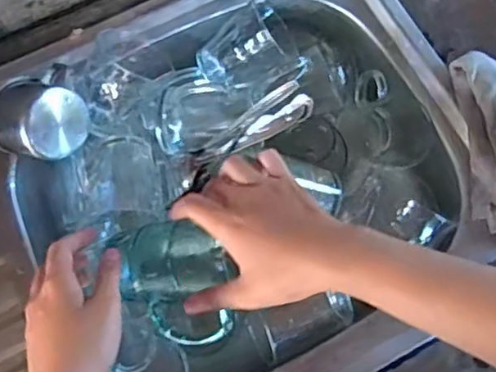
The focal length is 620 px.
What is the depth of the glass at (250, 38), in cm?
62.6
